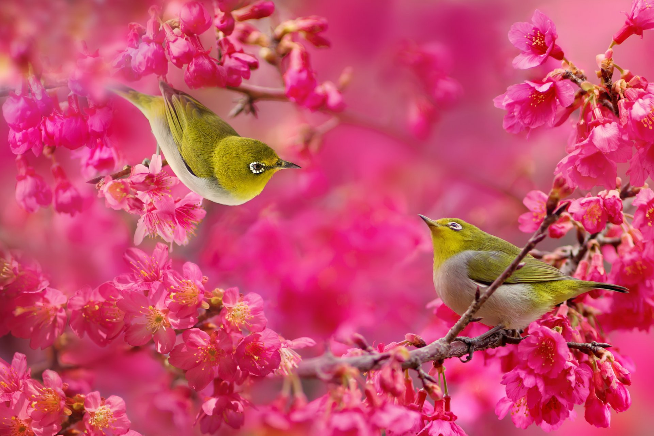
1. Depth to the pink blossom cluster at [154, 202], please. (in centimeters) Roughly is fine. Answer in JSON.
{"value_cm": 37}
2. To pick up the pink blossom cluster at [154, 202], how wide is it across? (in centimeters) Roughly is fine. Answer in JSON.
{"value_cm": 5}
